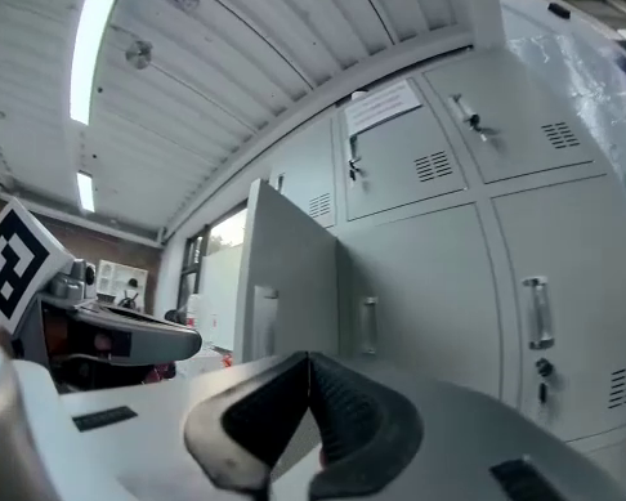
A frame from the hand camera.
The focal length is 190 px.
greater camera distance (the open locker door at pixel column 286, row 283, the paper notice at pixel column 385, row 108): paper notice
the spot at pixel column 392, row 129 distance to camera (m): 0.424
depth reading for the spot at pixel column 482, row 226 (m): 0.262
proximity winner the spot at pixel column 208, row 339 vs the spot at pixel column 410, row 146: spot at pixel column 410, row 146
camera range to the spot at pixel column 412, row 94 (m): 0.406
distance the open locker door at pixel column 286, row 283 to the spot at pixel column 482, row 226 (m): 0.330
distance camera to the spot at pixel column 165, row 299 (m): 2.985
